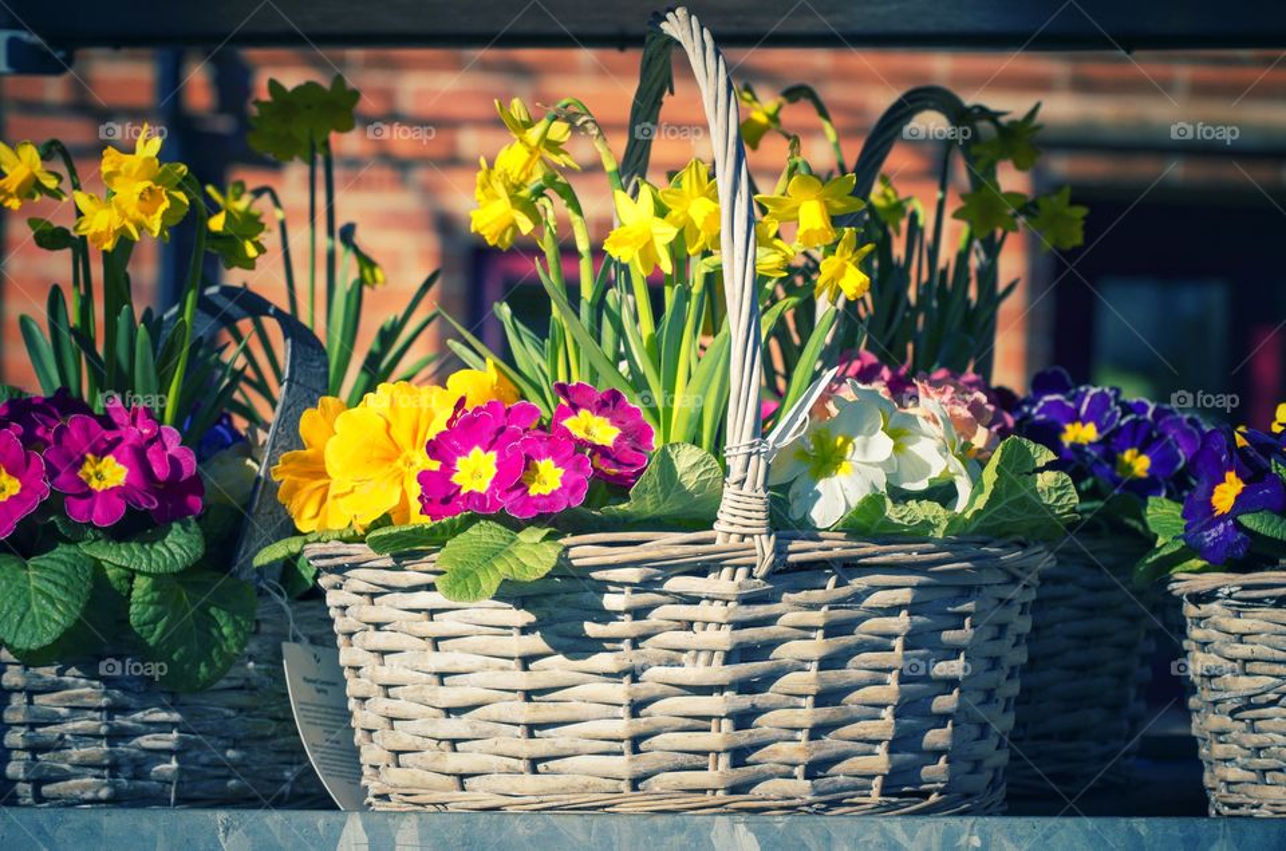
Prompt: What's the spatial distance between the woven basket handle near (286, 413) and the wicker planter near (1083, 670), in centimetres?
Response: Roughly 39.4 cm.

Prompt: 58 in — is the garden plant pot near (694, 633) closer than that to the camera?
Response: Yes

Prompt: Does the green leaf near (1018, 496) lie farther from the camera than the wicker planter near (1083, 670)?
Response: No

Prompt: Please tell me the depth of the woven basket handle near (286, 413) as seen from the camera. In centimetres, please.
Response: Its depth is about 85.9 cm.

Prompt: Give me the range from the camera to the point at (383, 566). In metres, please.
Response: Approximately 0.780 m.

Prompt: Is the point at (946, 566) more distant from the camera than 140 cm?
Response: No

